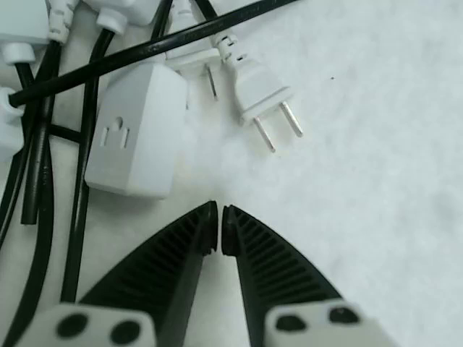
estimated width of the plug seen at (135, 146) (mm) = 32
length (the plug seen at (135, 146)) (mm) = 47
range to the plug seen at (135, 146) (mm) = 110
